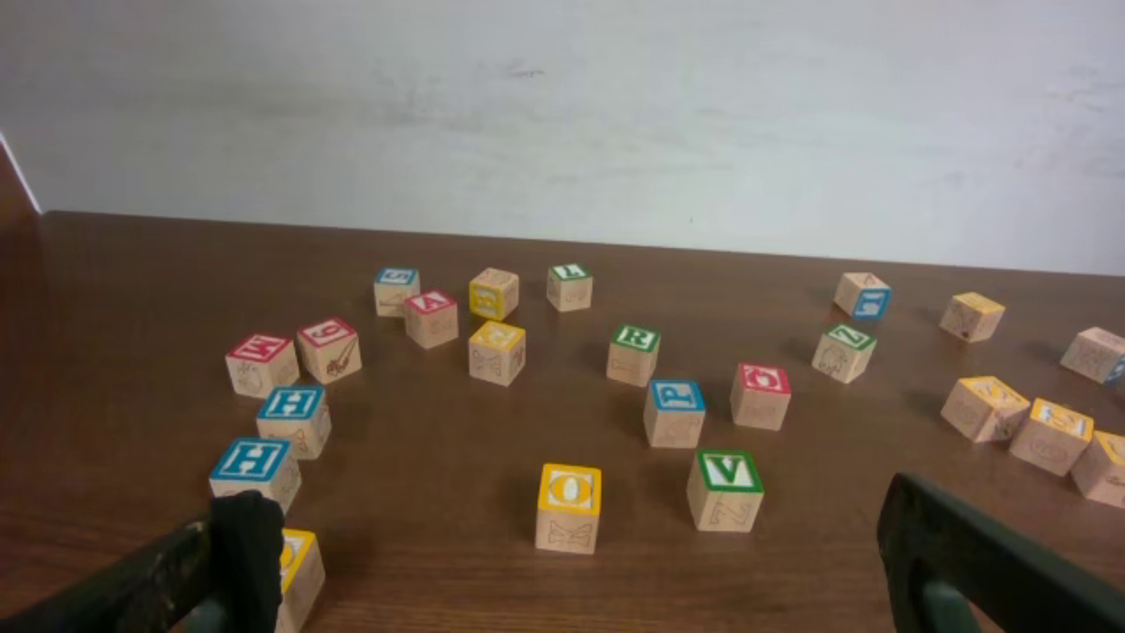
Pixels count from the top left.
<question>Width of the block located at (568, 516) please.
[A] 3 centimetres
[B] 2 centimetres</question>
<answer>A</answer>
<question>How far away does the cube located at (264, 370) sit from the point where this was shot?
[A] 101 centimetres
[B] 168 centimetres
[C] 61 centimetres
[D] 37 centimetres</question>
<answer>D</answer>
